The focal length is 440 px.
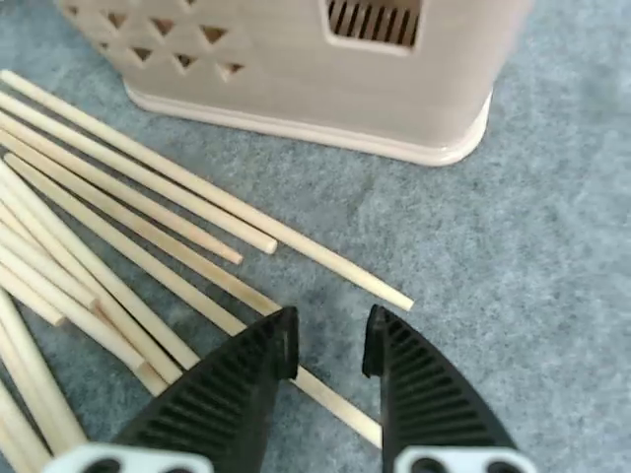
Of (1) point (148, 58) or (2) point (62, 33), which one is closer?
(1) point (148, 58)

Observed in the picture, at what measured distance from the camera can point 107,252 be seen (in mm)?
163

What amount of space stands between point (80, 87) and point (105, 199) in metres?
0.055

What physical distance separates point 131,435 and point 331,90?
105 millimetres

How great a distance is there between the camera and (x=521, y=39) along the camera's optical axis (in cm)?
17.4

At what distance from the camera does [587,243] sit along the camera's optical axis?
0.149m

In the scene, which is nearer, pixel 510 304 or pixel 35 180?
pixel 510 304

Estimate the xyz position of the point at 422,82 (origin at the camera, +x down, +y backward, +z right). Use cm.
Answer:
(-4.2, -12.2, 2.6)

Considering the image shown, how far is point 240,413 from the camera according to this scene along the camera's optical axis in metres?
0.087

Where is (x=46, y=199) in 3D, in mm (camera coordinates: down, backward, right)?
(-14, -170, -107)

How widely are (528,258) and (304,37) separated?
10.0 centimetres

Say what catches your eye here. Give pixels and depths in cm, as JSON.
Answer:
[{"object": "basket wall", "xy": [296, 89], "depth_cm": 14.2}]

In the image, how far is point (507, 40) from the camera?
0.107 m

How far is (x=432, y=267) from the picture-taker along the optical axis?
15.2 cm

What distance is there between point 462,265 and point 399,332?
4.5 cm

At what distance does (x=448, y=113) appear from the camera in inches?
5.34

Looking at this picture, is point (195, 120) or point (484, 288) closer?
point (484, 288)

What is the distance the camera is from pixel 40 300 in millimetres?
152
